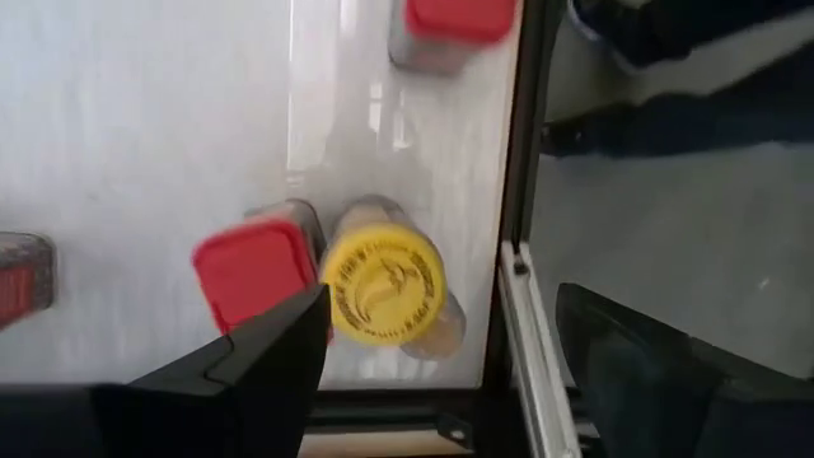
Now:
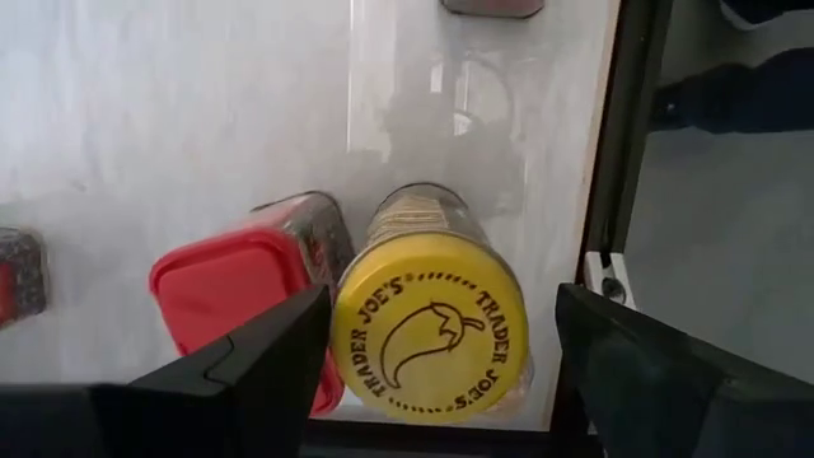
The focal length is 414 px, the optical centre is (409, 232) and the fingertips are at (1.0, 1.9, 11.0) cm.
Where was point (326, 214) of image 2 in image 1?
[307, 215]
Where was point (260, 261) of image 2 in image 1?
[279, 242]
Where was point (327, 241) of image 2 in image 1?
[311, 234]
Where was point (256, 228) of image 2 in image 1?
[272, 220]
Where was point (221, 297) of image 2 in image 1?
[249, 268]
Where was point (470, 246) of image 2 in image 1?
[404, 229]
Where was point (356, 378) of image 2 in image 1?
[342, 318]
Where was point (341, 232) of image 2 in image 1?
[317, 228]
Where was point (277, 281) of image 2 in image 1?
[290, 256]
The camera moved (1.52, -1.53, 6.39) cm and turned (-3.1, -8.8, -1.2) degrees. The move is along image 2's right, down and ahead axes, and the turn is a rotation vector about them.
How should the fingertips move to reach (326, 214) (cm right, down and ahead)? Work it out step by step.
In image 1: (307, 215)
Lens distortion: small
With the camera's turn undone = (307, 215) rotated by (3.1, 8.8, 1.2) degrees = (373, 192)
Shift in x = 373 - 326 = 47 px
Pixels from centre = 373 - 409 = -36 px
Depth = (focal length * move right - pixels from centre * move ahead) / shift = (414 * 1.52 - (-36) * 6.39) / 47 = (629.28 - (-230.04)) / 47 = 859.32 / 47 = 18.3 cm
Right of the camera = (x - centre x) * depth / focal length = (326 - 409) * 18.3 / 414 = -3.7 cm
Down from the camera = (y - centre y) * depth / focal length = (214 - 232) * 18.3 / 414 = -0.8 cm
Offset = (right, down, depth) - fingertips = (-3.7, -0.8, 18.3) - (1.0, 1.9, 11.0) = (-4.7, -2.7, 7.3) cm
Between the fingers? no
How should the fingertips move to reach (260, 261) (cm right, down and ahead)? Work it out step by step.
In image 1: (279, 242)
Lens distortion: small
With the camera's turn undone = (279, 242) rotated by (3.1, 8.8, 1.2) degrees = (346, 218)
Shift in x = 346 - 260 = 86 px
Pixels from centre = 346 - 409 = -63 px
Depth = (focal length * move right - pixels from centre * move ahead) / shift = (414 * 1.52 - (-63) * 6.39) / 86 = (629.28 - (-402.57)) / 86 = 1031.85 / 86 = 12.0 cm
Right of the camera = (x - centre x) * depth / focal length = (260 - 409) * 12.0 / 414 = -4.3 cm
Down from the camera = (y - centre y) * depth / focal length = (261 - 232) * 12.0 / 414 = 0.8 cm
Offset = (right, down, depth) - fingertips = (-4.3, 0.8, 12.0) - (1.0, 1.9, 11.0) = (-5.3, -1.1, 1.0) cm
Between the fingers? no
